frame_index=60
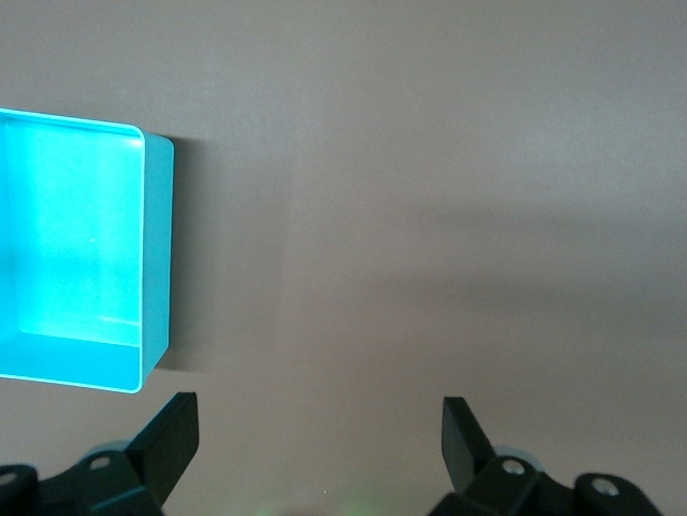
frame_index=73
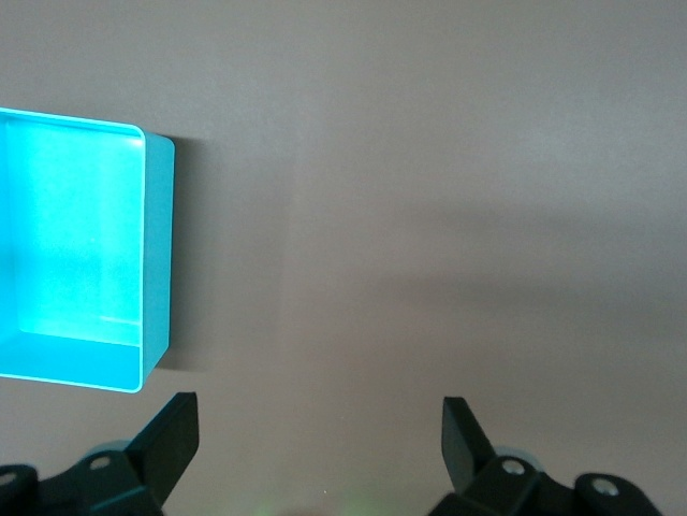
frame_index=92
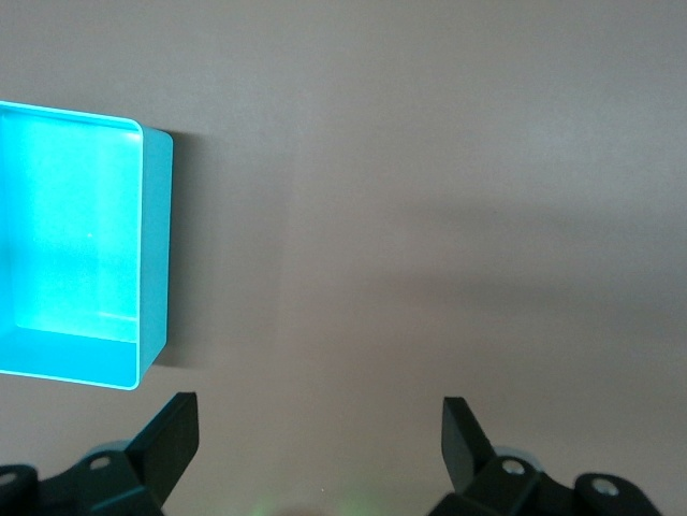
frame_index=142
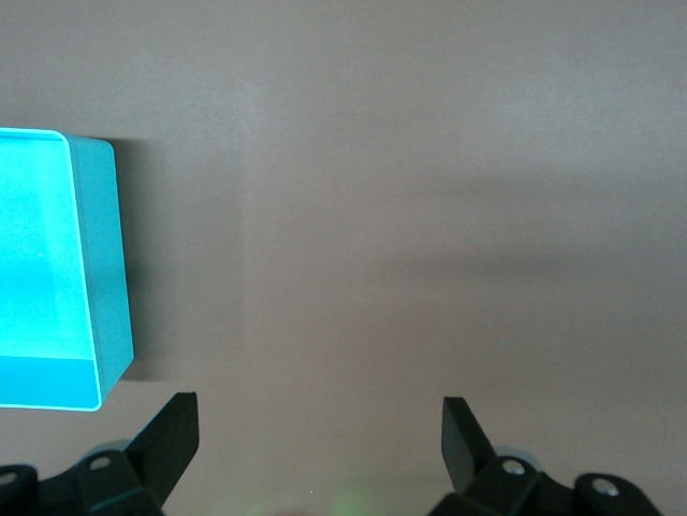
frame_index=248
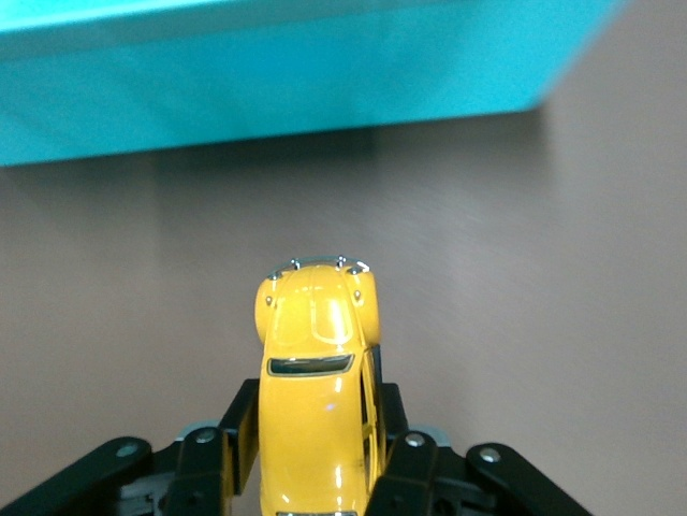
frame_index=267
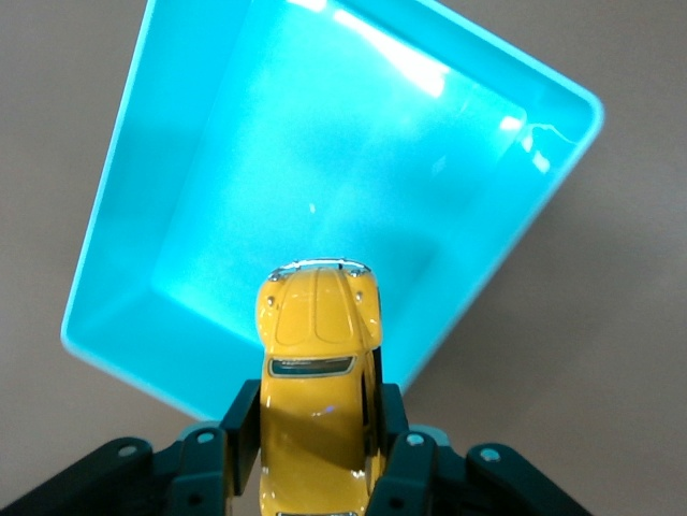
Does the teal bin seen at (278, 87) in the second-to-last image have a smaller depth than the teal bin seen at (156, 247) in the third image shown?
Yes
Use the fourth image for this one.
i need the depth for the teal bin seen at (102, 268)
Roughly 48.8cm
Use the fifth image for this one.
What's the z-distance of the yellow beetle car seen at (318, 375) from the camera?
Roughly 14.1cm
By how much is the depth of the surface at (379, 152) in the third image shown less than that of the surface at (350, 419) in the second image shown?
9.5cm
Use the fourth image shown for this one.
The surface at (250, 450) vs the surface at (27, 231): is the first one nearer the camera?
No
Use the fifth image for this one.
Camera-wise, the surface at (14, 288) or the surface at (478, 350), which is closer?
The surface at (478, 350)
